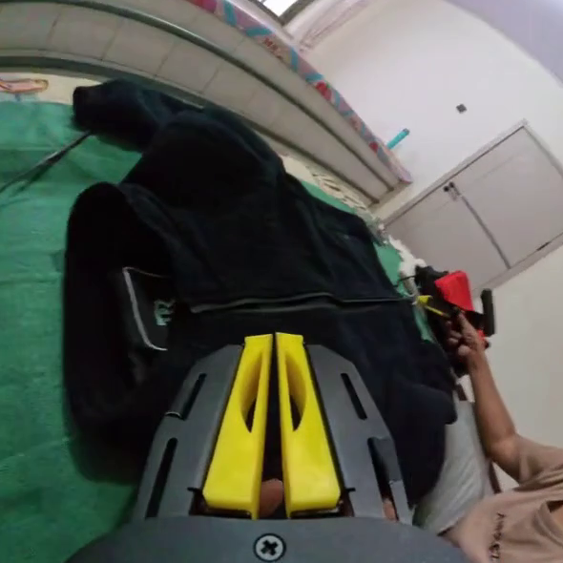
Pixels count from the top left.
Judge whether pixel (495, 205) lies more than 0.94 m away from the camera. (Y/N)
Y.

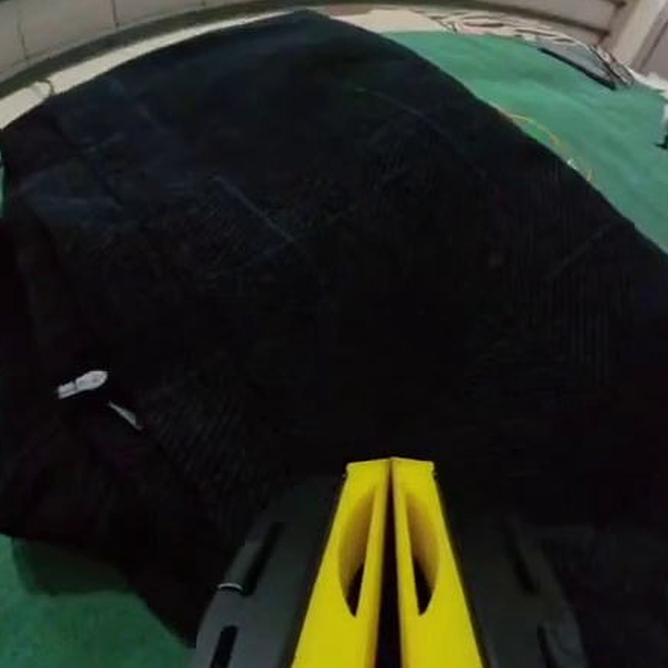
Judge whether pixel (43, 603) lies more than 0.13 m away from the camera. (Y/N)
Y.

